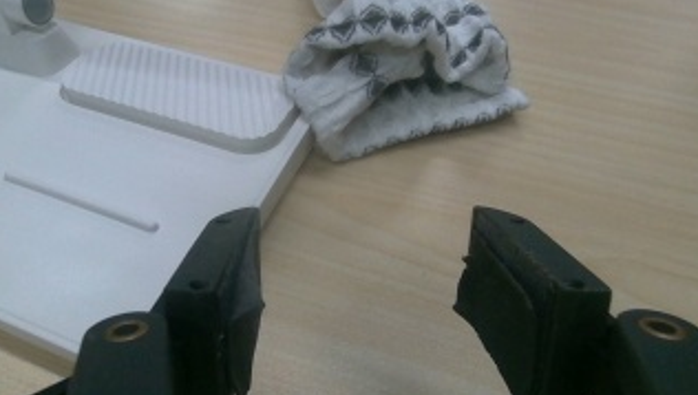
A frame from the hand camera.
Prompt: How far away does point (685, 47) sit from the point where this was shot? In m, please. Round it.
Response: 0.27 m

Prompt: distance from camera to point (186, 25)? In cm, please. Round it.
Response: 25 cm

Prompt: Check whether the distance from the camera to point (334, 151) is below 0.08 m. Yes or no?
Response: no

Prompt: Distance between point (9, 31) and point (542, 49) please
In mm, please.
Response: 243 mm

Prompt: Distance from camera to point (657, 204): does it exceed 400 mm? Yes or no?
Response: no

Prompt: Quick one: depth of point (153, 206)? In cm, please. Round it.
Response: 14 cm

